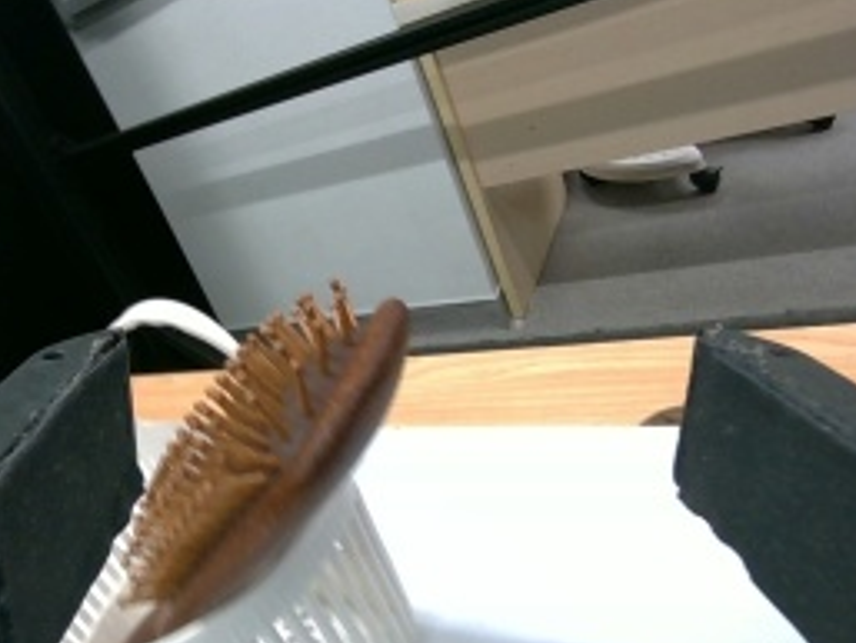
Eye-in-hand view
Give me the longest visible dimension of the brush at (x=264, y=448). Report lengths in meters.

Around 0.104 meters.

